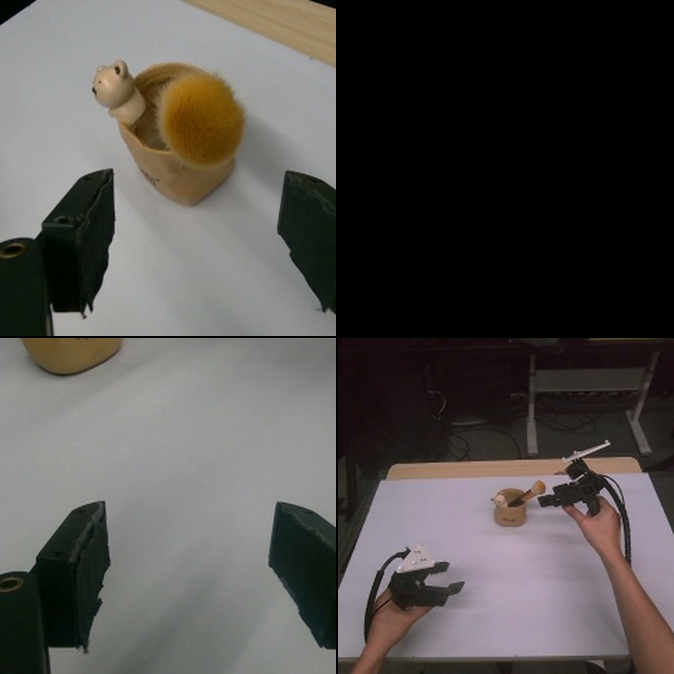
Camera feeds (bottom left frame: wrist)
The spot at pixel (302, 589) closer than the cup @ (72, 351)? Yes.
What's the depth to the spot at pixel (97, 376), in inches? About 10.3 inches.
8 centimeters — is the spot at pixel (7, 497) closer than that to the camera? No.
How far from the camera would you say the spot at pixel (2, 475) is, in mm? About 203 millimeters.
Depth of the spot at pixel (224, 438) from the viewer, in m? About 0.230 meters.
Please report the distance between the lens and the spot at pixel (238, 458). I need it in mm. About 219 millimeters.
